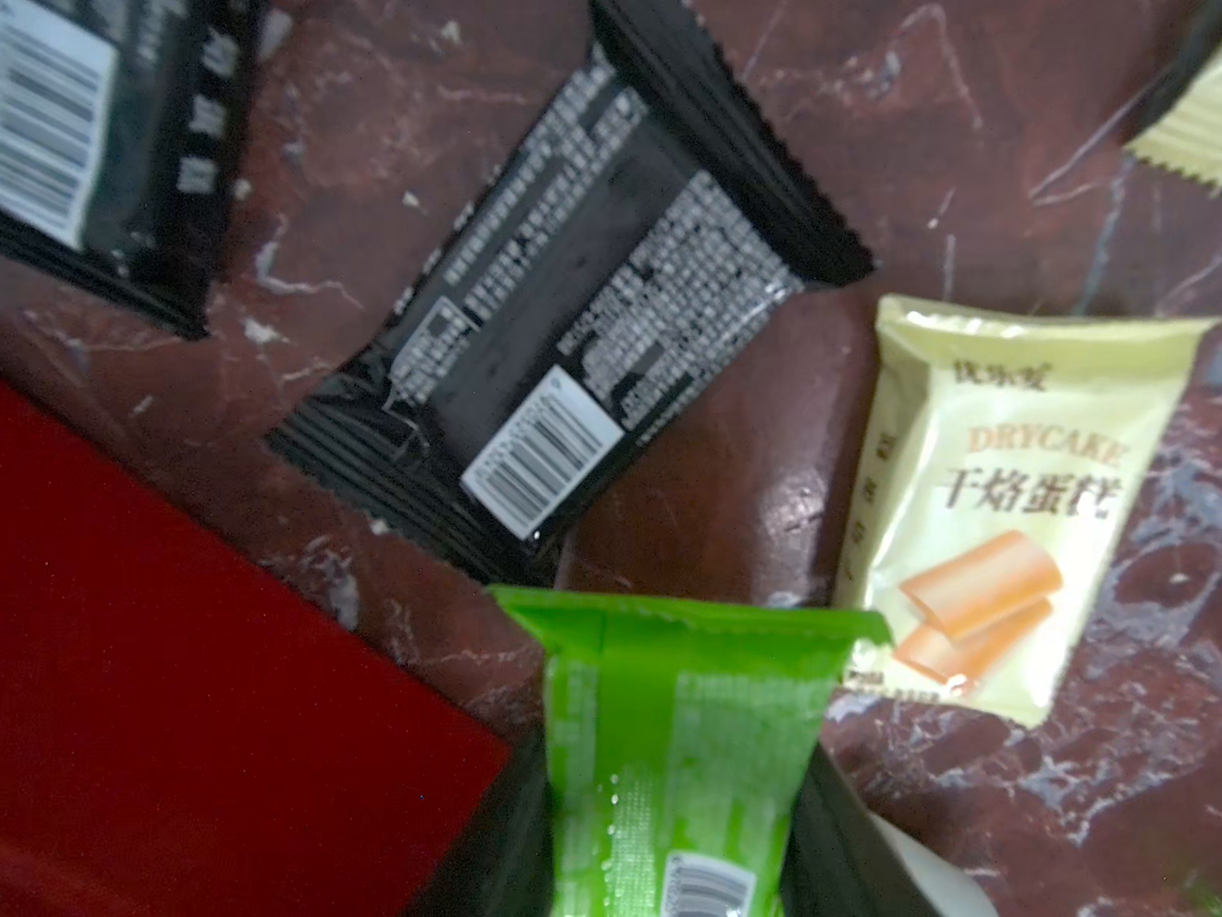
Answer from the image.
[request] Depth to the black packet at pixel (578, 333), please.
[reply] Approx. 3.1 inches.
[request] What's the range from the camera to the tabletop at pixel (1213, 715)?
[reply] Approx. 4.9 inches.
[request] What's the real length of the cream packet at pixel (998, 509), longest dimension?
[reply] Approx. 2.9 inches.
